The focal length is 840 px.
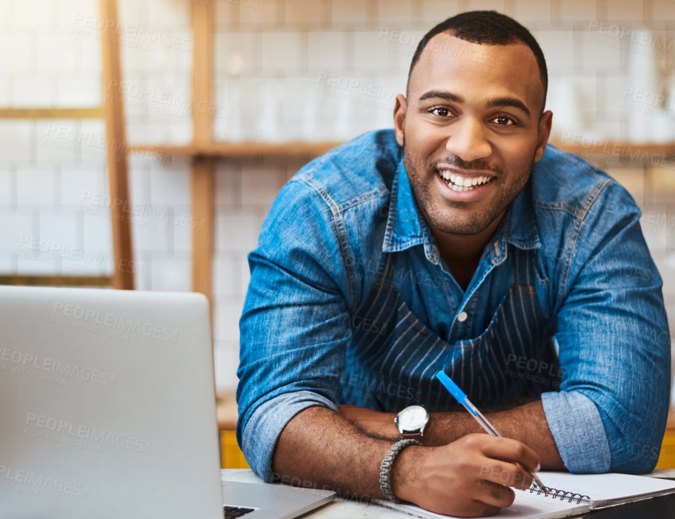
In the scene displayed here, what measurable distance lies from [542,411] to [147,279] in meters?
2.09

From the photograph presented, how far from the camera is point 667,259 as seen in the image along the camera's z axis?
307cm

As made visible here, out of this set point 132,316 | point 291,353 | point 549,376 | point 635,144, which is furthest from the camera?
point 635,144

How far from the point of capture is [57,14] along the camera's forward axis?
3.08 m

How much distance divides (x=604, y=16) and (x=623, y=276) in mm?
1854

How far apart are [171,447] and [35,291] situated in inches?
8.5

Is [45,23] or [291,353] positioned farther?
[45,23]

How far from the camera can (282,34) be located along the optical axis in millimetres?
3045

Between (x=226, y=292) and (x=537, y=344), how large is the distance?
5.55 feet

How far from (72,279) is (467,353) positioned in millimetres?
1958

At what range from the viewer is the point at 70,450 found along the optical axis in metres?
0.90

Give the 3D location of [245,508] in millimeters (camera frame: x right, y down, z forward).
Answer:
(-112, 303, 1027)

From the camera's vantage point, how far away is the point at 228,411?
8.85 ft

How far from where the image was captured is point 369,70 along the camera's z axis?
9.96 feet

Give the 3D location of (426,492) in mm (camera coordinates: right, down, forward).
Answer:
(107, 281, 1020)

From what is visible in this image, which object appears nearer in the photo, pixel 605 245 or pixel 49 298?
pixel 49 298

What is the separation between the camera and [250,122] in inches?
116

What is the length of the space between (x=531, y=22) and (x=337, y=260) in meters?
1.92

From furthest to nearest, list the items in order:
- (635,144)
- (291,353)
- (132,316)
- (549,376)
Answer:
(635,144) > (549,376) > (291,353) > (132,316)

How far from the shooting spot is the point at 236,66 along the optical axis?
3.05 m

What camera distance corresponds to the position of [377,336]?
1.57 metres

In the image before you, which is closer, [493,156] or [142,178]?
[493,156]

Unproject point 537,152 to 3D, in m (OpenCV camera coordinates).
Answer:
(0.38, -0.20, 1.58)
